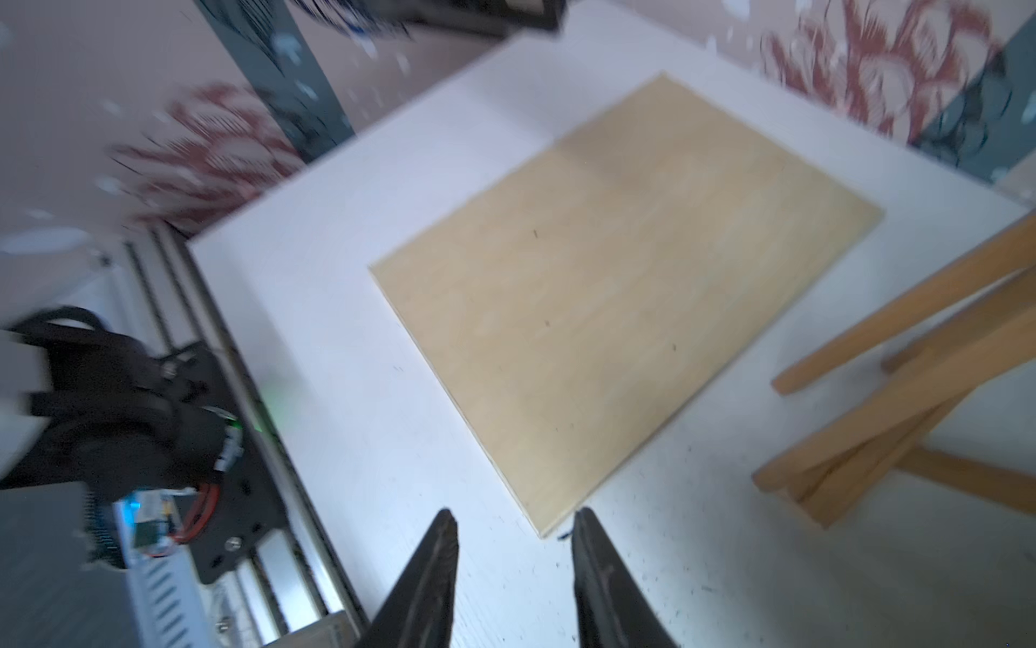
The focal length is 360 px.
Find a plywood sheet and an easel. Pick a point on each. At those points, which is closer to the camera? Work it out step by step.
Plywood sheet: at (584, 293), depth ≈ 35.7 cm
Easel: at (829, 468), depth ≈ 24.5 cm
Depths: 24.5 < 35.7
Closer: easel
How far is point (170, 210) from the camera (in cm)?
47.0
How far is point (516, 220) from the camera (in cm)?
40.7
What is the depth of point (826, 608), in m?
0.25
